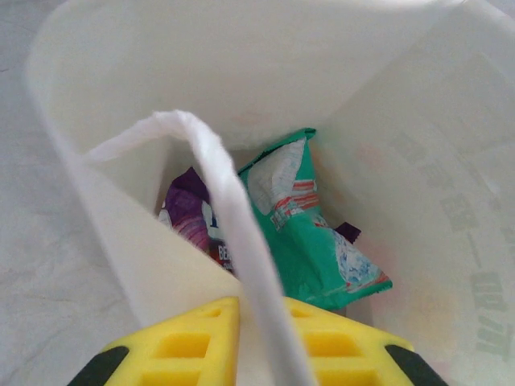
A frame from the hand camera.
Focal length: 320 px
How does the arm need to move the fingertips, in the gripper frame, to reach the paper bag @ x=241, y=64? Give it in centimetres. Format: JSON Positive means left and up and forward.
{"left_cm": 0.7, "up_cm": 6.0, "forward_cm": 12.4}
